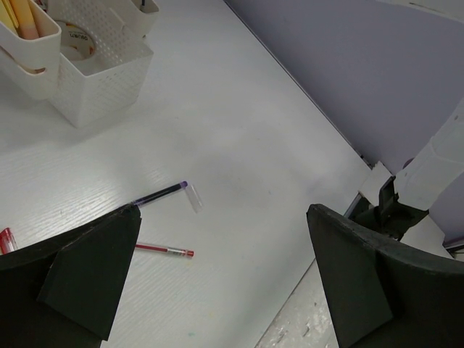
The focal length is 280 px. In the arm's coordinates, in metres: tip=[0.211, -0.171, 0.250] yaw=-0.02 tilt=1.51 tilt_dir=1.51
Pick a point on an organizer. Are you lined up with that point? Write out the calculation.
Organizer: pixel (85, 97)
Going straight down, the gripper lands at: (128, 298)
Offset right in the image ≈ -0.110 m
Offset up in the image ≈ 0.212 m
Image right, in the arm's axes = (cos(yaw), sin(yaw)) = (cos(-0.02), sin(-0.02)) = (1.000, -0.020)
Image up, in the arm's axes = (-sin(yaw), cos(yaw)) = (0.020, 1.000)
Move = offset right * image right + offset up * image up = -0.110 * (1.000, -0.020) + 0.212 * (0.020, 1.000) = (-0.106, 0.214) m
Goal = tip + move = (0.211, -0.171) + (-0.106, 0.214) = (0.105, 0.043) m
Distance to move = sqrt((-0.106)^2 + 0.214^2) = 0.239 m
Lined up (within 0.02 m)? 0.239 >= 0.02, so no
